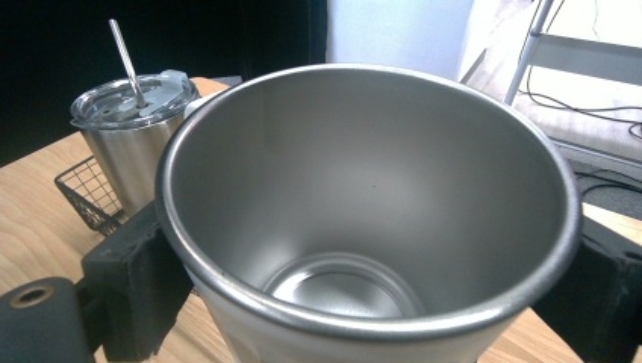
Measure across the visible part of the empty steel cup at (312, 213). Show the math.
Actual size ≈ 7.9 cm
Edges: (159, 213), (579, 213)
Size in pixels = 579 − 159 = 420 px
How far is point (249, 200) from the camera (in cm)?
11.4
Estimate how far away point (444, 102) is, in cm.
9.8
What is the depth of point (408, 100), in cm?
10.5
